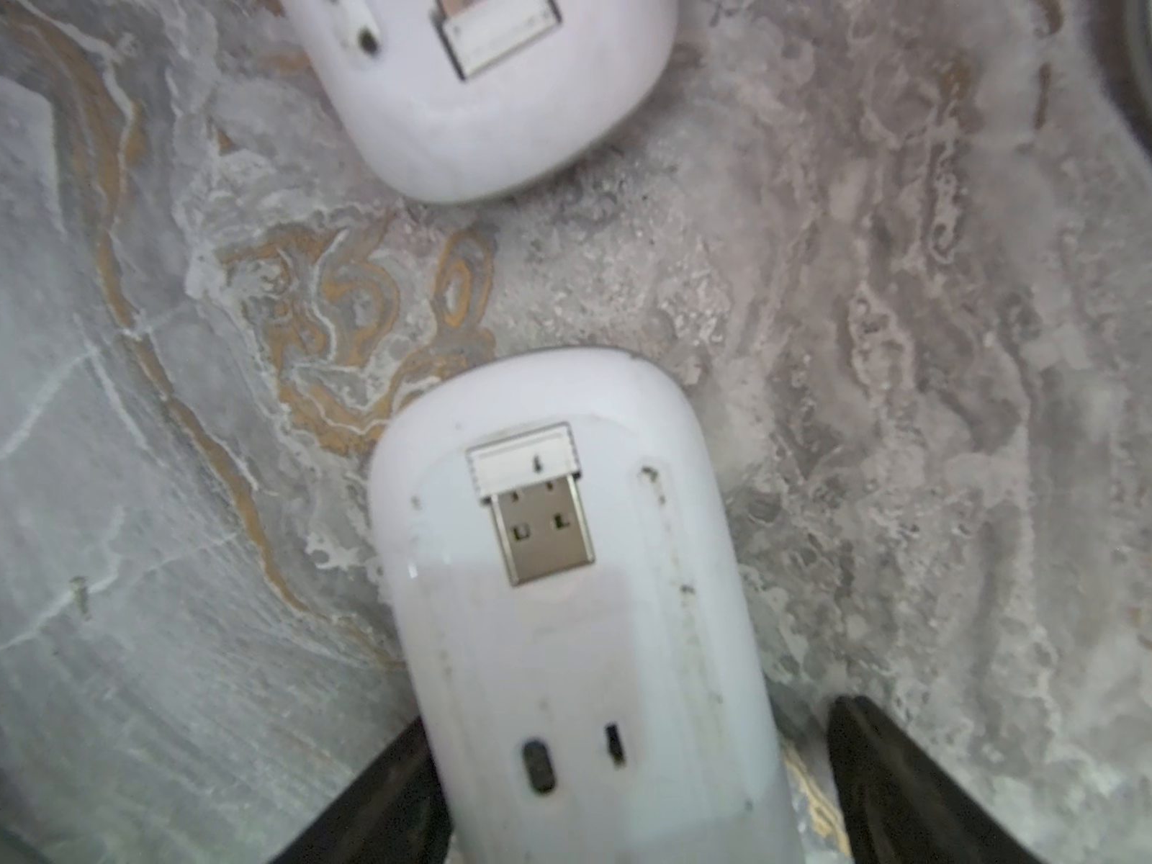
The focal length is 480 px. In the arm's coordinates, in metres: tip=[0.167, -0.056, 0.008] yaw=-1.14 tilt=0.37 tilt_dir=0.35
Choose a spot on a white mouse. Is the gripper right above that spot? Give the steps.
White mouse: at (475, 91)
Going straight down, the gripper lands at: (649, 714)
Offset right in the picture ≈ -0.023 m
Offset up in the picture ≈ 0.095 m
Picture right, in the arm's axes = (cos(yaw), sin(yaw)) = (cos(-1.14), sin(-1.14)) = (0.418, -0.909)
Picture up, in the arm's axes = (-sin(yaw), cos(yaw)) = (0.909, 0.418)
Move = offset right * picture right + offset up * picture up = -0.023 * (0.418, -0.909) + 0.095 * (0.909, 0.418) = (0.077, 0.061) m
Goal = tip + move = (0.167, -0.056) + (0.077, 0.061) = (0.244, 0.005) m
Distance to move = sqrt(0.077^2 + 0.061^2) = 0.098 m
Lined up (within 0.02 m)? 0.098 >= 0.02, so no
